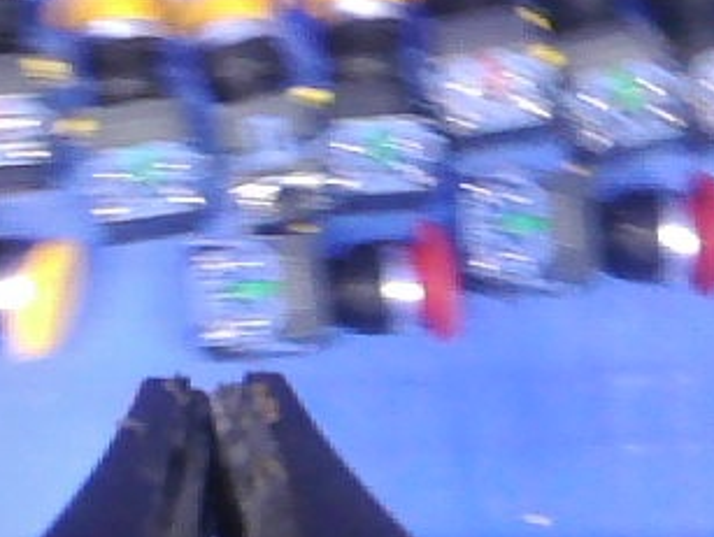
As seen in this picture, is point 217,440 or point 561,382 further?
point 561,382

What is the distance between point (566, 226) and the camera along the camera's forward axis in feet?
1.126

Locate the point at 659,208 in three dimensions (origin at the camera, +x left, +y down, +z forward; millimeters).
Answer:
(-87, -18, 348)

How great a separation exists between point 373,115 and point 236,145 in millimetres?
43

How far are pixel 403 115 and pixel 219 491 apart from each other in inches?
9.86

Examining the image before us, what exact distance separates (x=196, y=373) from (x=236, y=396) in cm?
25.1

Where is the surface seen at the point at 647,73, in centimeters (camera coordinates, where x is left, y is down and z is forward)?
(-8.5, -5.8, 35.3)

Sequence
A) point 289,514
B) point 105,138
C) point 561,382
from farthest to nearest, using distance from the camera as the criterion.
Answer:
1. point 561,382
2. point 105,138
3. point 289,514

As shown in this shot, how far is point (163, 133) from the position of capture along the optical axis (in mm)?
338

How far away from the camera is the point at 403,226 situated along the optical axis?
0.359m

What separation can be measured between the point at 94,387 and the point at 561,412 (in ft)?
0.471

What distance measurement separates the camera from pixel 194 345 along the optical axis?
0.354m

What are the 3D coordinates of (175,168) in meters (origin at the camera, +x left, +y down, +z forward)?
(0.054, -0.030, 0.336)

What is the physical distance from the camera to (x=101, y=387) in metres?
0.353

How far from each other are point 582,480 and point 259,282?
0.381 ft

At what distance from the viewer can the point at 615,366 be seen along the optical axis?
1.207 ft

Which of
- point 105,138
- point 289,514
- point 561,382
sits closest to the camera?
point 289,514

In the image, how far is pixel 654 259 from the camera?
1.143 feet

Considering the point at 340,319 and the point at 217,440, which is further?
the point at 340,319

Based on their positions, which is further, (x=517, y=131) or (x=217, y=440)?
(x=517, y=131)

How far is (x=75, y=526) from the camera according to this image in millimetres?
82

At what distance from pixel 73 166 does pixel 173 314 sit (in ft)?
0.185

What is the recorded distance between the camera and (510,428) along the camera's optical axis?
0.364 metres
